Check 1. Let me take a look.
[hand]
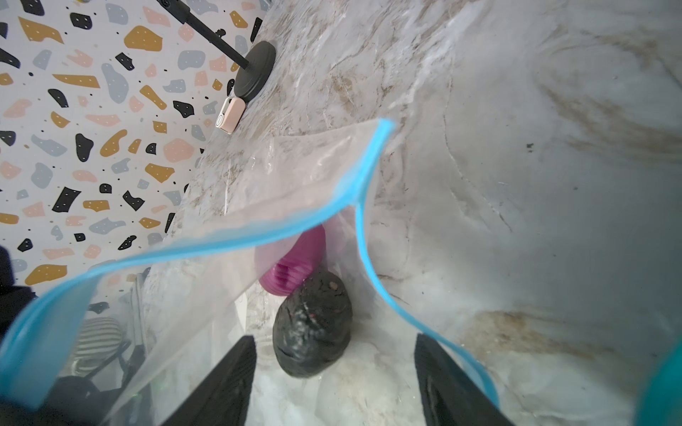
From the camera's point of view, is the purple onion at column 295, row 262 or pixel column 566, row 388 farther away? purple onion at column 295, row 262
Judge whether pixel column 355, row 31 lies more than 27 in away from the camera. no
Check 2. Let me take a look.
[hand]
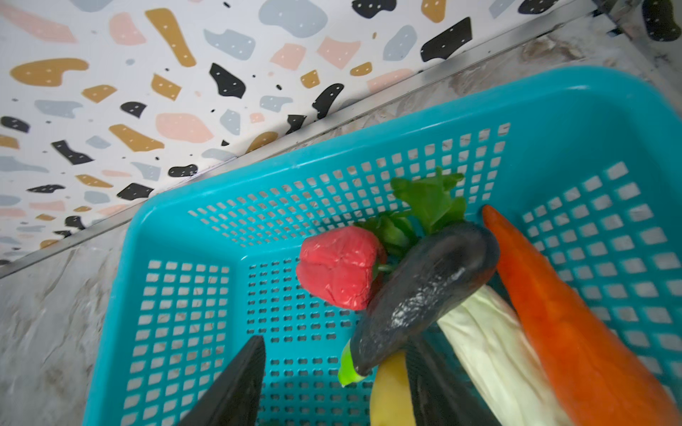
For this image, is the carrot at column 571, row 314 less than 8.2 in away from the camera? yes
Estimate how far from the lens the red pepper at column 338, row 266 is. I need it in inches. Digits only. 7.3
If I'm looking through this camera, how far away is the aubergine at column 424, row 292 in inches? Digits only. 5.4
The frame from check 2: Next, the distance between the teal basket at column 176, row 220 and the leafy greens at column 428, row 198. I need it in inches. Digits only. 8.5
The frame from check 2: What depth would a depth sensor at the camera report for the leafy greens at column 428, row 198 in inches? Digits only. 6.8
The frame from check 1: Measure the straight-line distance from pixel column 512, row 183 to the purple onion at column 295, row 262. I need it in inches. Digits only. 6.6
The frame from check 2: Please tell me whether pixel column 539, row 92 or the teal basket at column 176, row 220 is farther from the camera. teal basket at column 176, row 220
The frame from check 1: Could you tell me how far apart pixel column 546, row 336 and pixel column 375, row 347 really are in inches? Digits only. 4.1
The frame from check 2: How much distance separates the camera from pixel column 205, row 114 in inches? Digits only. 11.7
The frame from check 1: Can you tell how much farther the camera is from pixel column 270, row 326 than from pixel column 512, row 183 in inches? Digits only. 4.1
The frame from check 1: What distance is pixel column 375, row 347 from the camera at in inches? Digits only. 7.1
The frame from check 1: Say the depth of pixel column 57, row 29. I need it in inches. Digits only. 16.2
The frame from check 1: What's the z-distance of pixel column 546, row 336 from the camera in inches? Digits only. 5.0
